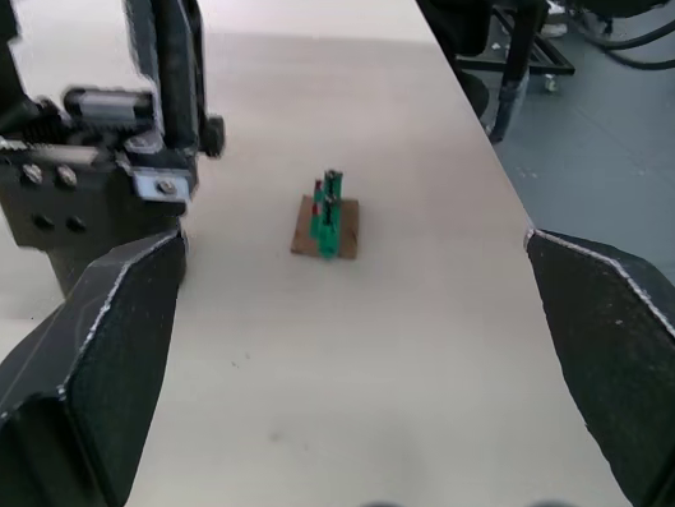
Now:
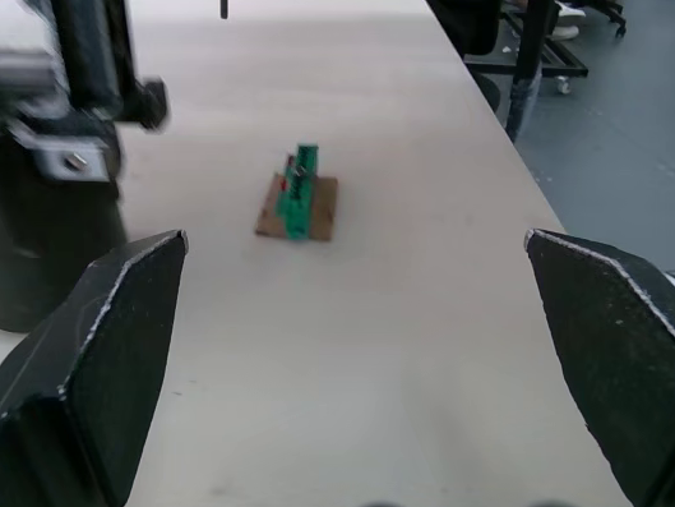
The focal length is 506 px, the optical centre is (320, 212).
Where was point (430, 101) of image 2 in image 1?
[430, 118]
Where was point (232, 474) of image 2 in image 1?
[287, 429]
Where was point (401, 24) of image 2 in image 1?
[401, 39]
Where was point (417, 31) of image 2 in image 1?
[417, 46]
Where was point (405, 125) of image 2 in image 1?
[408, 141]
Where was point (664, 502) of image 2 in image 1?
on the gripper
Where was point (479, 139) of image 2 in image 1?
[472, 155]
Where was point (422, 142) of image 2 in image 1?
[424, 157]
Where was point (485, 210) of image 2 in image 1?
[478, 220]
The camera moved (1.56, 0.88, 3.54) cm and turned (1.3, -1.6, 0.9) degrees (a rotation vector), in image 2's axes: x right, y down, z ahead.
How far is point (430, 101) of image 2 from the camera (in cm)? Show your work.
Same point in image 1: (430, 118)
Lens distortion: small
Corrected for the turn = (430, 118) rotated by (-1.3, 1.6, -0.9) degrees = (443, 127)
Parallax in y = 127 − 101 = 26 px
Pixels from centre = 127 − 212 = -85 px
Depth = (focal length × move down − pixels from centre × move ahead) ÷ parallax = (506 × 0.88 − (-85) × 3.54) ÷ 26 = (445.28 − (-300.9)) ÷ 26 = 746.18 ÷ 26 = 28.7 cm
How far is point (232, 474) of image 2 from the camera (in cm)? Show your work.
Same point in image 1: (287, 429)
Lens distortion: small
Corrected for the turn = (287, 429) rotated by (-1.3, 1.6, -0.9) degrees = (304, 443)
Parallax in x = 304 − 232 = 72 px
Pixels from centre = 304 − 320 = -16 px
Depth = (focal length × move right − pixels from centre × move ahead) ÷ parallax = (506 × 1.56 − (-16) × 3.54) ÷ 72 = (789.36 − (-56.64)) ÷ 72 = 846 ÷ 72 = 11.8 cm
